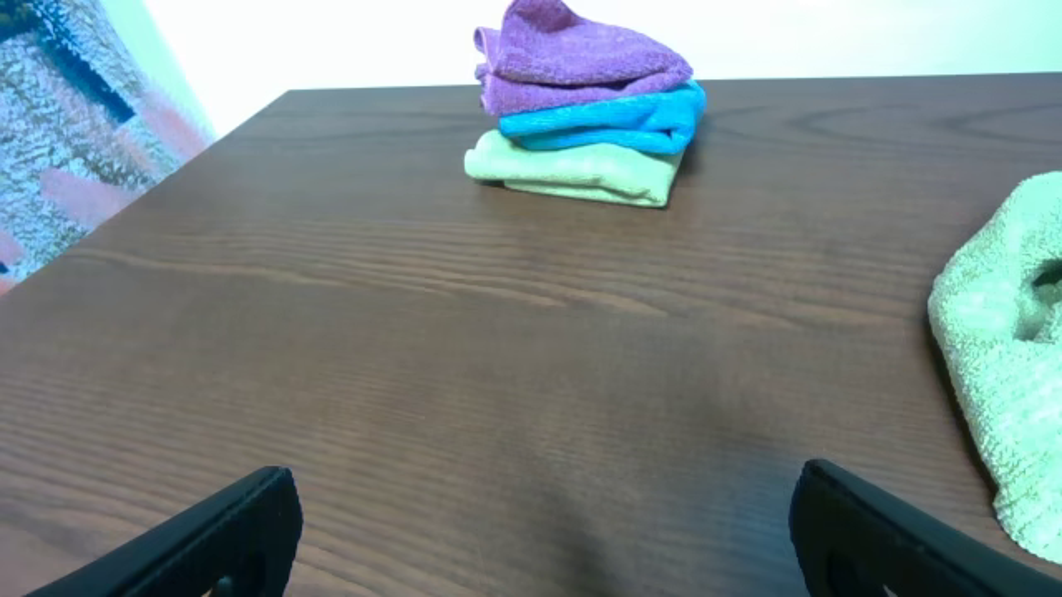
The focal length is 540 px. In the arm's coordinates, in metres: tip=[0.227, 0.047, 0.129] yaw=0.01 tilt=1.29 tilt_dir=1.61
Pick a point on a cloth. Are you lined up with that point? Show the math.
Cloth: at (603, 173)
Spot straight below the gripper: below the image
Gap right in the image ≈ 0.037 m
Gap up in the image ≈ 0.297 m
Image right, in the arm's axes = (cos(yaw), sin(yaw)) = (cos(0.01), sin(0.01)) = (1.000, 0.010)
Image up, in the arm's axes = (-sin(yaw), cos(yaw)) = (-0.010, 1.000)
Move = gap right · image right + gap up · image up = 0.037 · (1.000, 0.010) + 0.297 · (-0.010, 1.000) = (0.034, 0.297) m
Goal = tip + move = (0.227, 0.047) + (0.034, 0.297) = (0.261, 0.344) m
Length of the move = √(0.034² + 0.297²) = 0.299 m
Lined up (within 0.02 m)? 0.299 ≥ 0.02, so no
